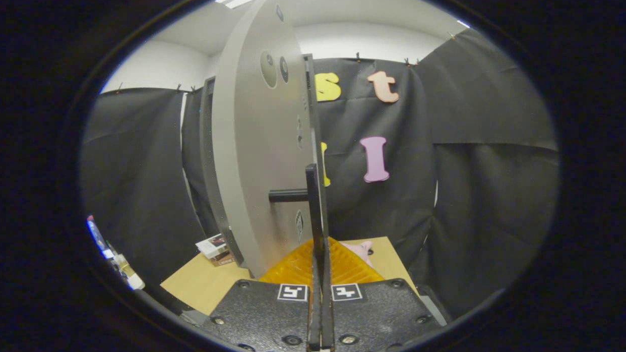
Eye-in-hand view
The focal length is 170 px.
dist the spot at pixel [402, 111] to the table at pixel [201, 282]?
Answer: They're about 156 centimetres apart.
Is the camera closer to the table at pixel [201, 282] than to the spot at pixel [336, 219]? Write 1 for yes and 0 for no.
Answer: 1
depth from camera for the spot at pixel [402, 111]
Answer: Depth: 85 centimetres.
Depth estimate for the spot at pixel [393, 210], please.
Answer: Roughly 97 centimetres.
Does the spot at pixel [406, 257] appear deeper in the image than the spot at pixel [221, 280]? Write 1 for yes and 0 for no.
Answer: 1
